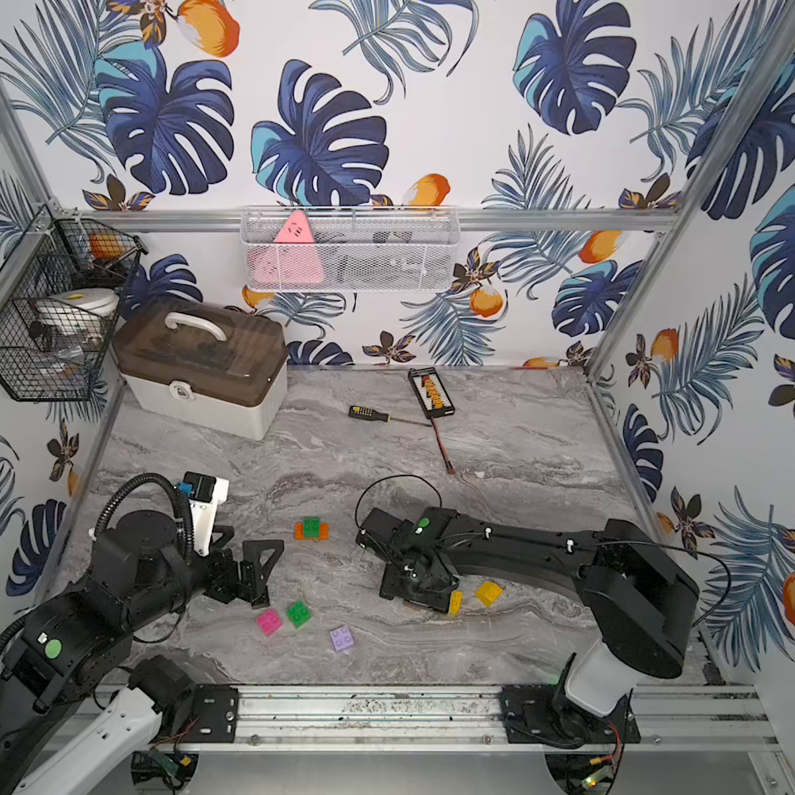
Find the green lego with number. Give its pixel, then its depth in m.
(299, 613), 0.846 m
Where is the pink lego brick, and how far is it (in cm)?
(269, 621), 83.5 cm
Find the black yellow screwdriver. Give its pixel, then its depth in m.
(354, 410), 1.119 m
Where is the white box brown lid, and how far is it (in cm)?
(218, 366), 94.2 cm
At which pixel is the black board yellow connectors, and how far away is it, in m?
(427, 385), 1.181 m
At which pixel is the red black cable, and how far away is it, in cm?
(449, 466), 105.0 cm
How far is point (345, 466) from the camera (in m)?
1.05
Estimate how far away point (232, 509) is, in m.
0.99
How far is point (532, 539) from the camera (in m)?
0.54
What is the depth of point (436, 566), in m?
0.61
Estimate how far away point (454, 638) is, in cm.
84.1
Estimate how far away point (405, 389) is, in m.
1.19
